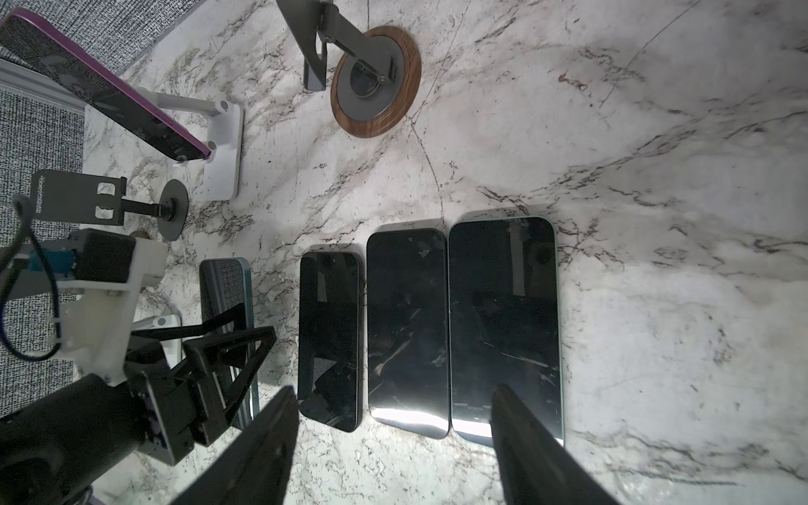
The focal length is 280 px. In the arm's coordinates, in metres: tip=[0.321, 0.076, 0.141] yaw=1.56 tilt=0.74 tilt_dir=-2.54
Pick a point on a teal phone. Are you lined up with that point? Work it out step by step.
Teal phone: at (225, 284)
Spot straight below the gripper: (467, 336)
Error right in the image ≈ -0.216 m
Error up in the image ≈ 0.035 m
Image right, in the arm's axes = (cos(yaw), sin(yaw)) = (cos(1.56), sin(1.56)) = (0.011, 1.000)
Image up, in the arm's axes = (-sin(yaw), cos(yaw)) = (-1.000, 0.011)
Move = error right × image right + error up × image up = -0.216 × (0.011, 1.000) + 0.035 × (-1.000, 0.011) = (-0.037, -0.216) m
Goal = tip + move = (0.321, 0.076) + (-0.037, -0.216) = (0.284, -0.140) m
Distance to move = √((-0.037)² + (-0.216)²) = 0.219 m
Lined up (within 0.02 m)? 0.219 ≥ 0.02, so no
